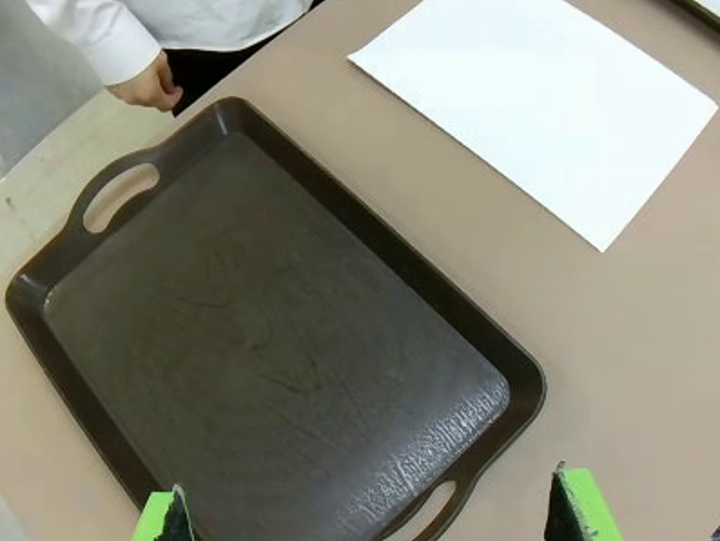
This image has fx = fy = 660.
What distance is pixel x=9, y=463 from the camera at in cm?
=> 50.1 centimetres
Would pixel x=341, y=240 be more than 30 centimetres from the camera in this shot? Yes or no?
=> yes
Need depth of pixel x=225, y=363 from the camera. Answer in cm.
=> 51.2 centimetres
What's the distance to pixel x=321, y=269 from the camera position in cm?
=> 53.5 centimetres
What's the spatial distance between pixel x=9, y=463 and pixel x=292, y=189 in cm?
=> 35.0 centimetres
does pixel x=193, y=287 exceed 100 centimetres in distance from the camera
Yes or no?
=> no
